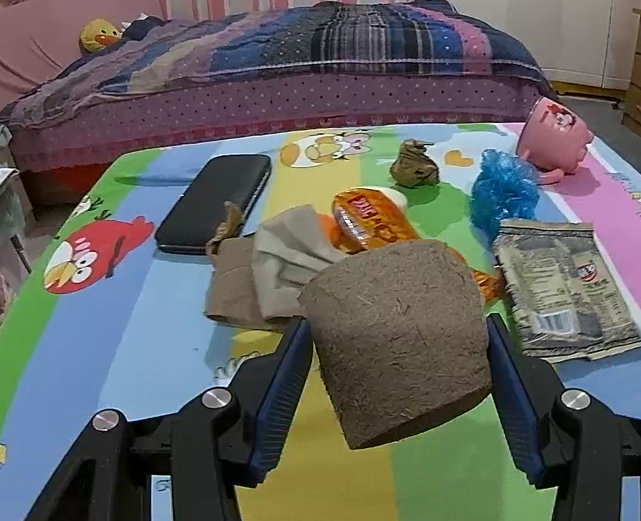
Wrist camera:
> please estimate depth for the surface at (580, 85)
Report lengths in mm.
2080
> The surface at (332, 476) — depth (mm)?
183
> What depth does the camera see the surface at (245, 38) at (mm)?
1176
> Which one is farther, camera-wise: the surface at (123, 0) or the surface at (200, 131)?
surface at (123, 0)
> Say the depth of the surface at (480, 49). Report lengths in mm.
945
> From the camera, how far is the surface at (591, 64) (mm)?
1965
